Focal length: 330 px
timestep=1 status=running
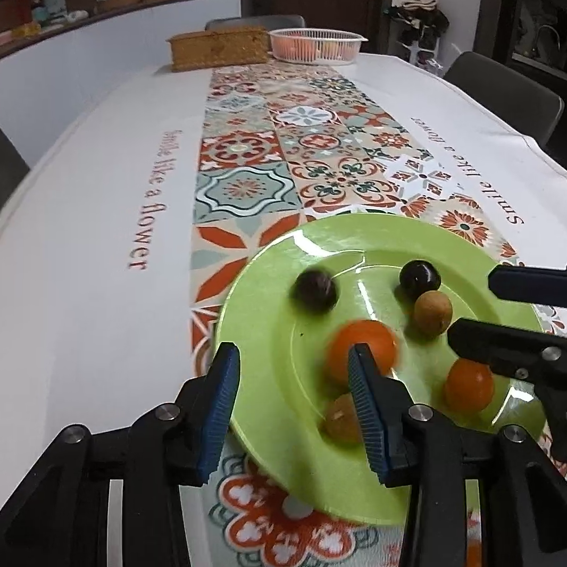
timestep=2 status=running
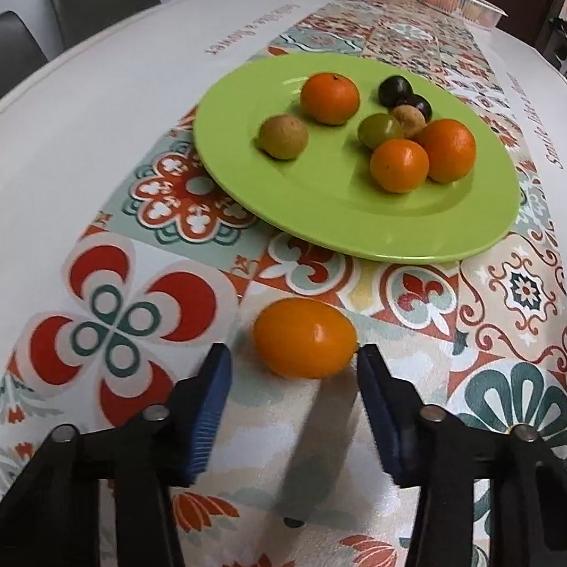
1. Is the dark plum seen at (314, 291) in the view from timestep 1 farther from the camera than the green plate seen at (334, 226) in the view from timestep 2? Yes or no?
yes
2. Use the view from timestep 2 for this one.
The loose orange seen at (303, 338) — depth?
10.8 centimetres
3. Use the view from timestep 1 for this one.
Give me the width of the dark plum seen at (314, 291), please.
3.0 centimetres
